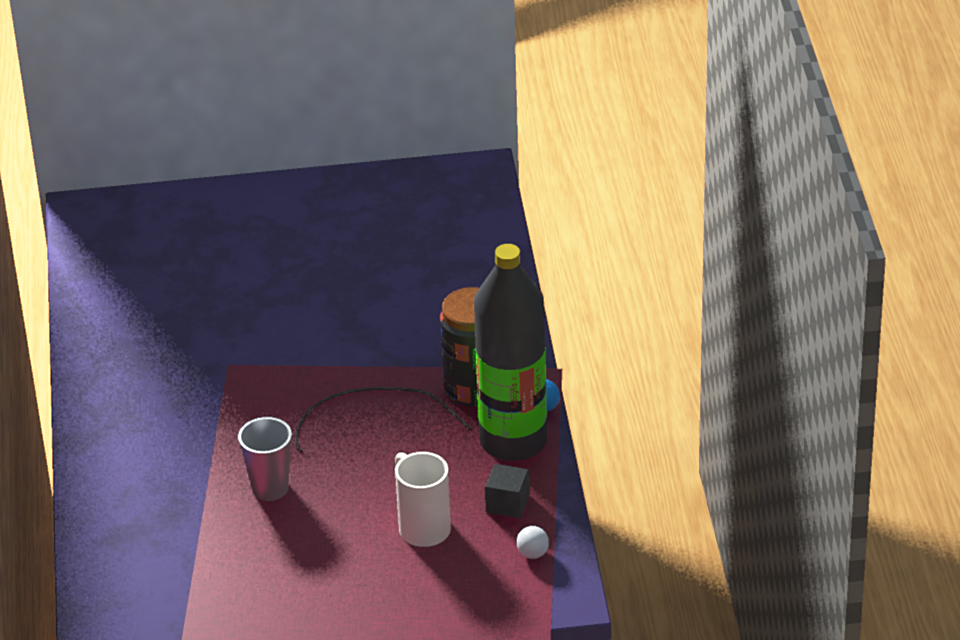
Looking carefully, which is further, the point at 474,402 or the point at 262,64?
the point at 262,64

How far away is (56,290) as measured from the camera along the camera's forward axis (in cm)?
438.1

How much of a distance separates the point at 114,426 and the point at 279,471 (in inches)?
10.87

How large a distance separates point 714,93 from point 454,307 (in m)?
0.64

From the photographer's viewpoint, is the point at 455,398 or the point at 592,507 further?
the point at 592,507

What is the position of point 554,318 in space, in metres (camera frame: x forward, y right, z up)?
(5.383, 0.126, 0.003)

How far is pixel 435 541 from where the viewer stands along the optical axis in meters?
3.97

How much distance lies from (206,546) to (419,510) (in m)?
0.28

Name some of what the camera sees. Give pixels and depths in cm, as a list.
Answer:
- mug (422,498): 392.0 cm
- ball (532,542): 392.5 cm

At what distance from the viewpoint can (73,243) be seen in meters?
4.46

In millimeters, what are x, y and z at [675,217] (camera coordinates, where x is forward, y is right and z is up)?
(5582, 343, 180)

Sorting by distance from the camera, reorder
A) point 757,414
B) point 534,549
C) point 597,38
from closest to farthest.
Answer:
point 534,549 → point 757,414 → point 597,38

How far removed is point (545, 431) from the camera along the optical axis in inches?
161.30

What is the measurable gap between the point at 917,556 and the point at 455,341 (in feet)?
3.73

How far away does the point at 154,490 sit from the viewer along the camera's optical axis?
406.8cm

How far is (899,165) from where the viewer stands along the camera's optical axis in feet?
18.62

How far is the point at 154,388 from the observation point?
421.8cm

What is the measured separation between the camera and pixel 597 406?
521.0 cm
